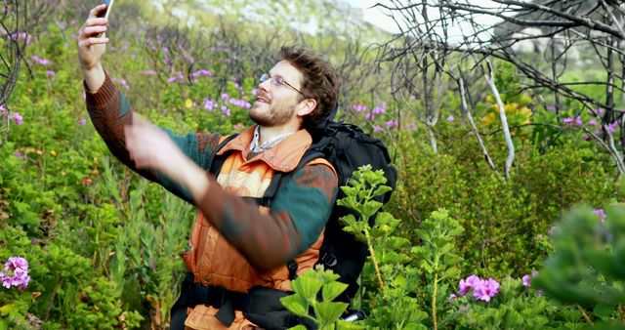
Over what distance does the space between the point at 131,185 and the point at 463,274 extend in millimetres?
2327

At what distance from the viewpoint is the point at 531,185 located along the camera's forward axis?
12.1 ft

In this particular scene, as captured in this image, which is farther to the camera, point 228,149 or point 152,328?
point 152,328

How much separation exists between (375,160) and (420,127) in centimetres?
308

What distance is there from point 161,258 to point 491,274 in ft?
4.99

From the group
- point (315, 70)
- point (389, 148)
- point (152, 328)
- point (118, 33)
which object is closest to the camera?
point (315, 70)

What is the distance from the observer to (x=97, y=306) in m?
3.04

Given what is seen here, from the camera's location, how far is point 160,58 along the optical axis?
8648 mm

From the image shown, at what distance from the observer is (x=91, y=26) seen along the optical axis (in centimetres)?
211

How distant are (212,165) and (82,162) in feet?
5.18

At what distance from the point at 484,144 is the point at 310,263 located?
2.19m

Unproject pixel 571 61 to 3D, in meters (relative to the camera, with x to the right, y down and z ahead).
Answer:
(8.43, -3.35, 22.92)

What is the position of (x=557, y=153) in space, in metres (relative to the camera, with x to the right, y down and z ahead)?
(1.31, -0.06, 3.79)

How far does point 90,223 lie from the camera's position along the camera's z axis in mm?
3947

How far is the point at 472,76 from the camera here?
8508 mm

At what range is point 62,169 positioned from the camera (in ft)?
12.9

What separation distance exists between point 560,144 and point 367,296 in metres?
2.19

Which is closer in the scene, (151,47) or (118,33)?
(151,47)

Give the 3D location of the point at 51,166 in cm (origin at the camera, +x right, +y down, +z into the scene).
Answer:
(-147, 1, 398)

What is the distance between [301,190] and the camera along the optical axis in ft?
6.69

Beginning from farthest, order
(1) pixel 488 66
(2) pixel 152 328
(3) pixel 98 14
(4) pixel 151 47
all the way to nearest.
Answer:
(4) pixel 151 47, (1) pixel 488 66, (2) pixel 152 328, (3) pixel 98 14

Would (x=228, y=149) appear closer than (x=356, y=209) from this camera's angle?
No

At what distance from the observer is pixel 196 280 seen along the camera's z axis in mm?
2221
